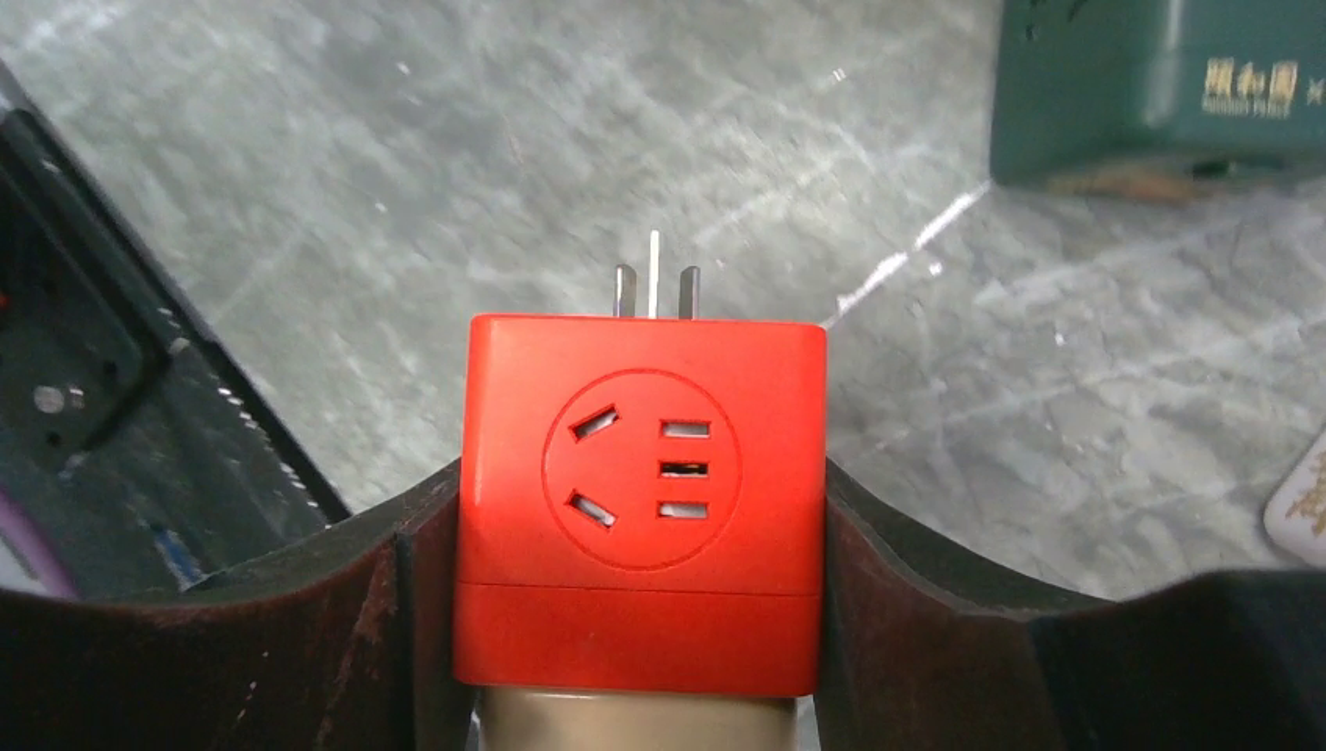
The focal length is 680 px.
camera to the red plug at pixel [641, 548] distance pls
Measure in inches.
Looks like 4.2 inches.
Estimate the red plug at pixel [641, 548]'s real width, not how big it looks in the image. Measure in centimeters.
I'd say 5.9 centimeters.
